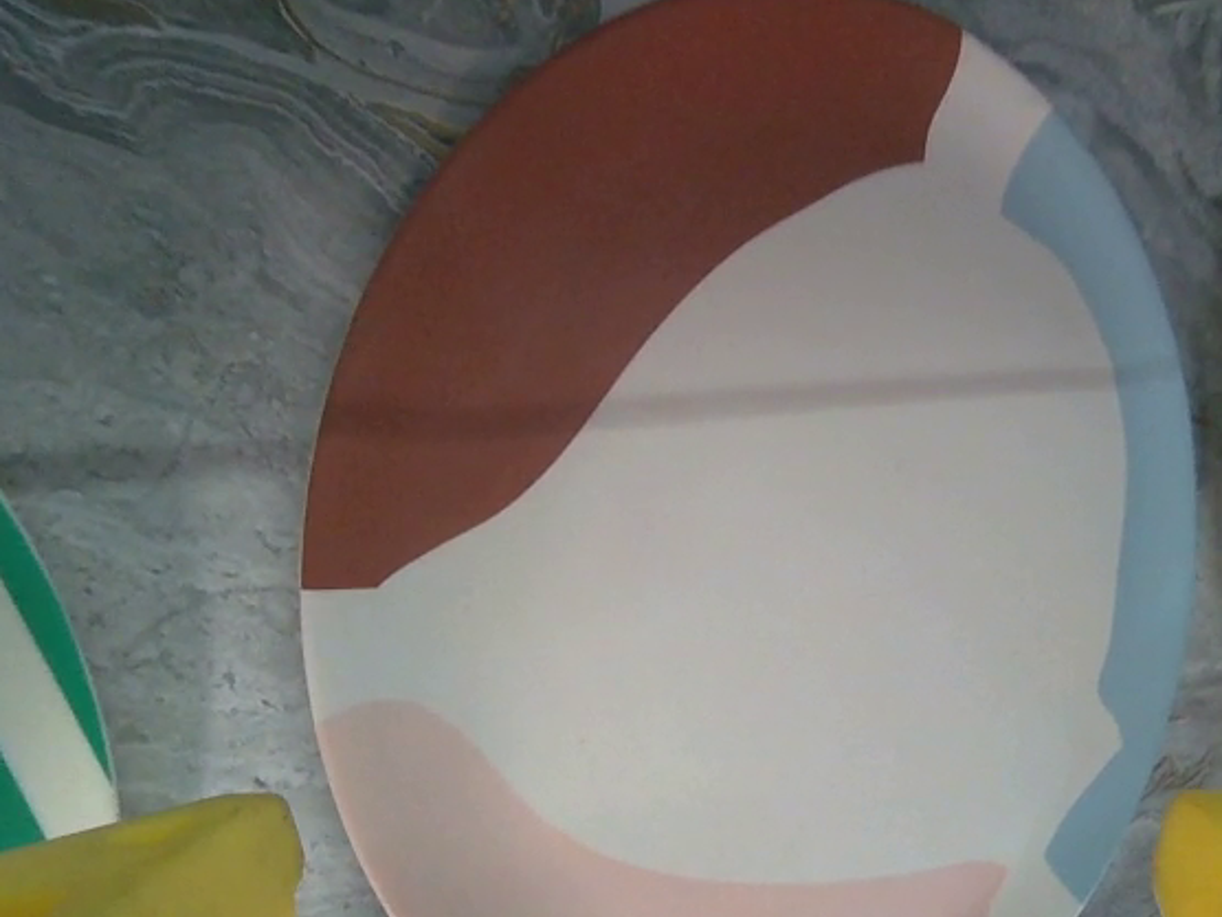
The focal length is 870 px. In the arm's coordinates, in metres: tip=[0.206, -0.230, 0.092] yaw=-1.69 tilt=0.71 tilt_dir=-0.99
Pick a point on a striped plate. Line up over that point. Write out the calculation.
Striped plate: at (56, 764)
Where the gripper would land: (491, 704)
Offset right in the image ~ -0.064 m
Offset up in the image ~ 0.000 m
Image right, in the arm's axes = (cos(yaw), sin(yaw)) = (cos(-1.69), sin(-1.69)) = (-0.119, -0.993)
Image up, in the arm's axes = (-sin(yaw), cos(yaw)) = (0.993, -0.119)
Move = offset right * image right + offset up * image up = -0.064 * (-0.119, -0.993) + 0.000 * (0.993, -0.119) = (0.008, 0.064) m
Goal = tip + move = (0.206, -0.230) + (0.008, 0.064) = (0.214, -0.166) m
Distance to move = sqrt(0.008**2 + 0.064**2) = 0.064 m
Lined up already (within 0.02 m)? 0.064 >= 0.02, so no
